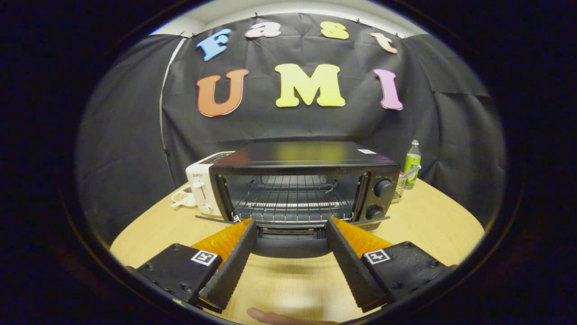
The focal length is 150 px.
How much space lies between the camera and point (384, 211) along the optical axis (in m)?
0.221

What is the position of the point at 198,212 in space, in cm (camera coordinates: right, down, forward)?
(-29.8, 17.3, 36.2)

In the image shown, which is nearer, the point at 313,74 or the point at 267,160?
the point at 267,160

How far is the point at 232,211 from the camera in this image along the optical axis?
264 millimetres

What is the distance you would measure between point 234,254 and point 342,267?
0.083 m

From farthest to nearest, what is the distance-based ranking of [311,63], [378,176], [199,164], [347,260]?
[311,63]
[199,164]
[378,176]
[347,260]

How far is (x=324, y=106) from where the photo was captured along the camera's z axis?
64.0 cm

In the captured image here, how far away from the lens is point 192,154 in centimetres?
68.7

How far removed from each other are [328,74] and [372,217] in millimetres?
747

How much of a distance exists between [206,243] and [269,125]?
64.8 centimetres

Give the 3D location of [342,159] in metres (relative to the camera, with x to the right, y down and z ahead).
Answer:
(0.081, -0.009, 0.229)

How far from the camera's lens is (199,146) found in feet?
2.209

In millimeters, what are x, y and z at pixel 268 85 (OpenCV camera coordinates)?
(-119, -444, 612)

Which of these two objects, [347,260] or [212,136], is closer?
[347,260]

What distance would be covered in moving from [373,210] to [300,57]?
32.90 inches

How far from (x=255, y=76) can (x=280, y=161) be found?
0.650 m

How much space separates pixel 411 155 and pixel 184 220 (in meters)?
0.800

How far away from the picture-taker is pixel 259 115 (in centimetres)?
64.9

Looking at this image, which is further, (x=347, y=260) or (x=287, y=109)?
(x=287, y=109)

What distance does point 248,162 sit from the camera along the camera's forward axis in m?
0.226

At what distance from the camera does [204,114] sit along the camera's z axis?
63.3cm

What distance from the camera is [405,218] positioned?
27.0 centimetres

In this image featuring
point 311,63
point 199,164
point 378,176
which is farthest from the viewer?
point 311,63
